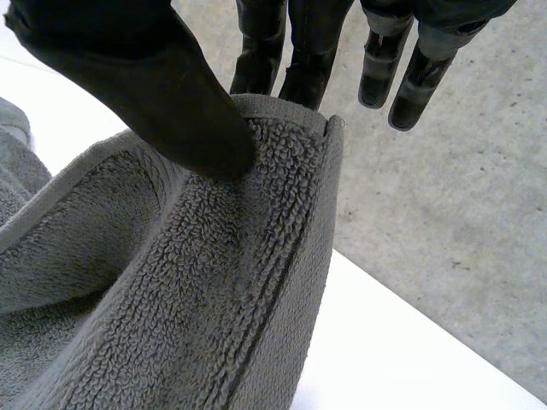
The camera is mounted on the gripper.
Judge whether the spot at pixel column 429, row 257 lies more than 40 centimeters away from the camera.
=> Yes
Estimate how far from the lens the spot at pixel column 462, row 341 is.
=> ~56.7 centimeters
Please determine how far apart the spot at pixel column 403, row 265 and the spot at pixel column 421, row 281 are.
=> ~4.0 centimeters
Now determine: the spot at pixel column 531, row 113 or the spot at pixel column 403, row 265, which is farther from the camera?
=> The spot at pixel column 403, row 265
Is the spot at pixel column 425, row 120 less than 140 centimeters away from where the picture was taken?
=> Yes
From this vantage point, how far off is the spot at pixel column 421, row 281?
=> ~59.8 centimeters
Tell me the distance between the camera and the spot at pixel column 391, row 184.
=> ~62.1 centimeters
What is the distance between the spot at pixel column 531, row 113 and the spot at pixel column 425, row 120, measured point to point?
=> ~15.1 centimeters
